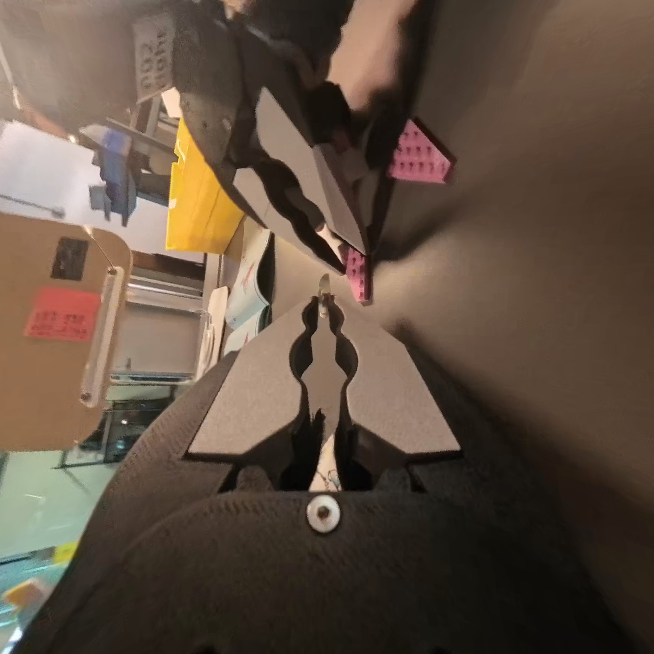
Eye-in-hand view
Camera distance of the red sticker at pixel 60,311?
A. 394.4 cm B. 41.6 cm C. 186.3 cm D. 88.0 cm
B.
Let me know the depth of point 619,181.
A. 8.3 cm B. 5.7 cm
A.
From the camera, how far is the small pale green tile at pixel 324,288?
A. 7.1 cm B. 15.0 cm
B.
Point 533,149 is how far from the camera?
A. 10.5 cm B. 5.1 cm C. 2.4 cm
A.
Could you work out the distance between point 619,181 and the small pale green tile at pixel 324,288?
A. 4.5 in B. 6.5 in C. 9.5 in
A.
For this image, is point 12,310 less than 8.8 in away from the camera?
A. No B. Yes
A.
